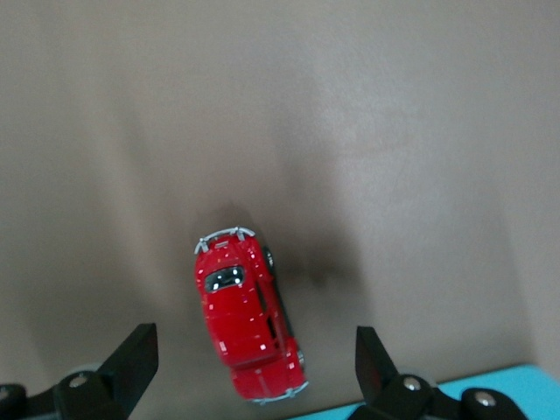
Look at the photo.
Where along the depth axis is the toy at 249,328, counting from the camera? Roughly 0.181 meters
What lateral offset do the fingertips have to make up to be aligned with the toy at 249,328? Left 0.006 meters
